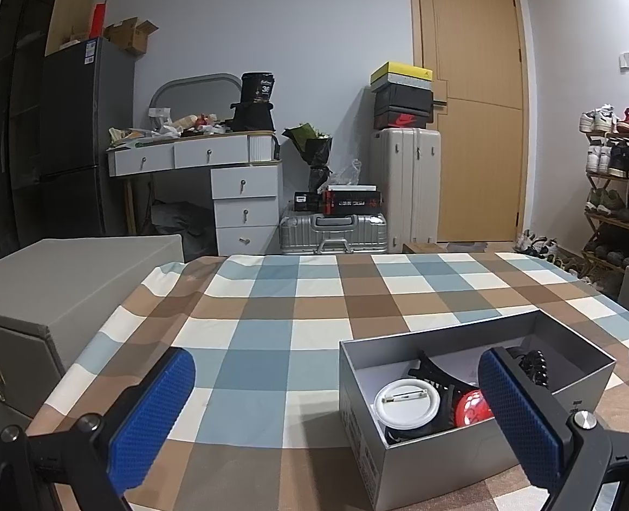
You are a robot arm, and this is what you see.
Work out how far pixel [561, 288] is from the camera's viewpoint. Use m. Reply in plain English. Its depth is about 0.42 meters.
Work out how far pixel [216, 177] is from the camera's viewpoint. Use m. Reply in plain English. Its depth is about 1.58 meters.
Work out how far pixel [290, 91] is from the camera's viewpoint. Use m. Reply in plain English. Its depth is about 1.88 meters.
Work out how far pixel [544, 209] is from the camera's viewpoint. Use m. Reply in plain English. Its depth is about 1.96 meters.
Work out how far pixel [123, 310] is from the camera's viewpoint. Use m. Reply in plain English. Its depth is about 0.37 meters.
Work out how far pixel [518, 220] is from the camera's viewpoint. Use m. Reply in plain English. Its depth is about 2.16 meters.
Checking: how far is pixel [61, 158] from my camera right now? Use m. Reply in plain English. The depth is 1.47 meters.
What distance is there between pixel [61, 158] and pixel [561, 288]? Use m. Reply in plain English. About 2.23 meters, straight-line.
